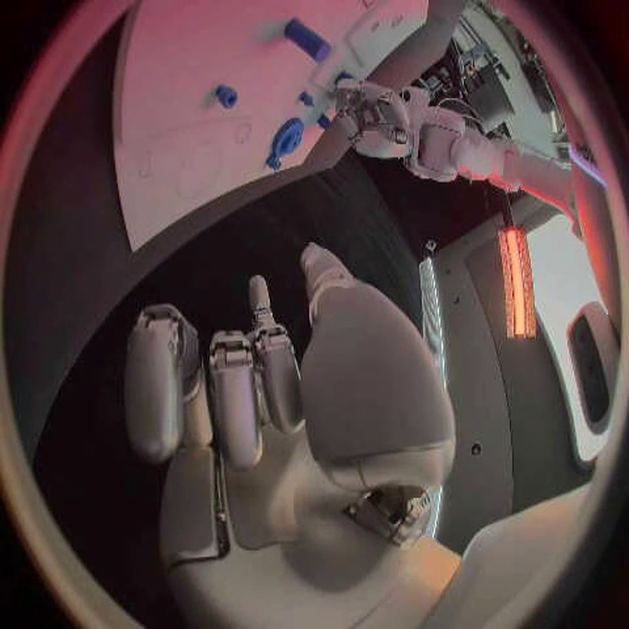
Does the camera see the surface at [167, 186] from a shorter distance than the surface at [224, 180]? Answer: yes
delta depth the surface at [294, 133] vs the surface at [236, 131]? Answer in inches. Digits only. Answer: 2.8
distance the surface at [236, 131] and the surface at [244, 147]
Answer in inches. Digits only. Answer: 1.4
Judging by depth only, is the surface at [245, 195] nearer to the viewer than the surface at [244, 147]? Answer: no
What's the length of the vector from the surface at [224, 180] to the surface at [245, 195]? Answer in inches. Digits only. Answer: 4.6
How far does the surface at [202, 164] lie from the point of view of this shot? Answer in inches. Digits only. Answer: 5.8
